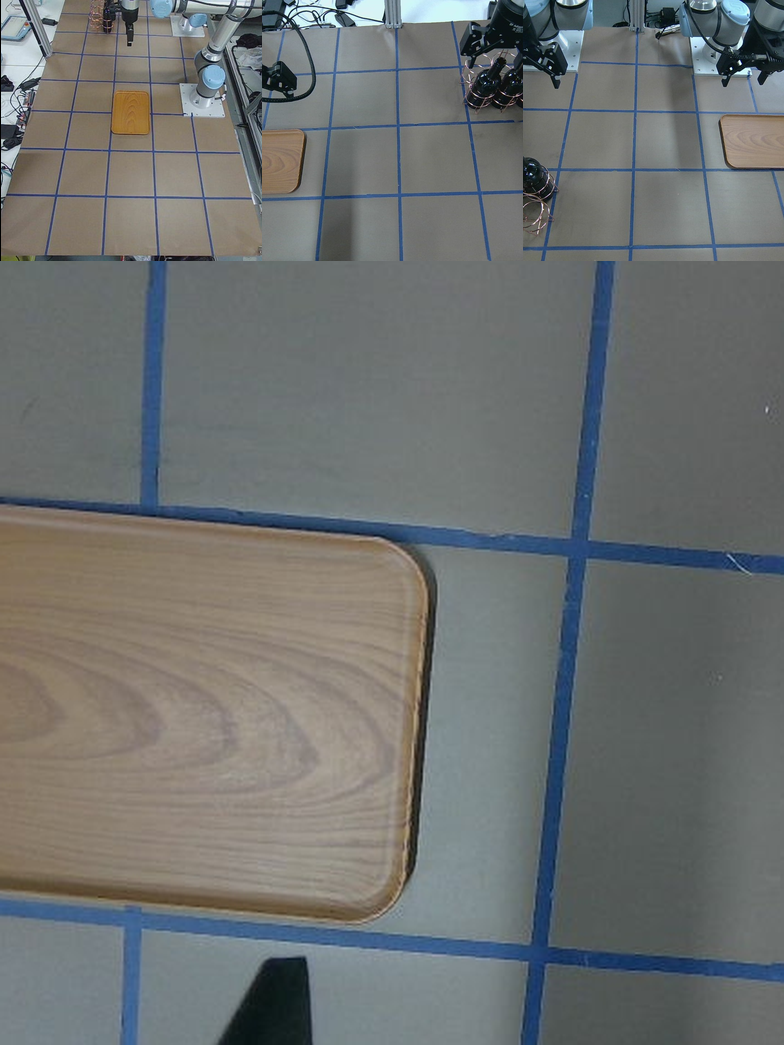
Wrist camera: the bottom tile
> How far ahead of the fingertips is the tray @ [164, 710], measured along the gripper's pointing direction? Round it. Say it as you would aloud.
thirteen inches
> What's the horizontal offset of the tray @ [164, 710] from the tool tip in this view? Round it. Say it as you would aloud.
eight inches to the left
